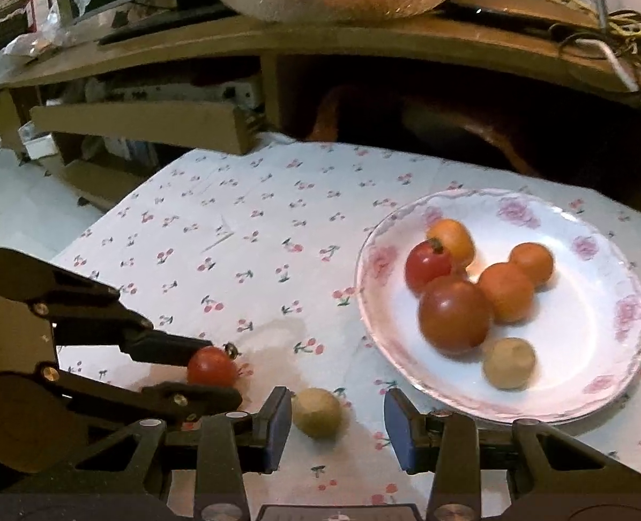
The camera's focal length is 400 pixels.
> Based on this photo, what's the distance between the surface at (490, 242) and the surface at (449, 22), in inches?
10
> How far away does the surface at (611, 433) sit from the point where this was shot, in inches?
6
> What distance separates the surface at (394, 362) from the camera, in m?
0.18
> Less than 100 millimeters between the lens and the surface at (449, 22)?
no
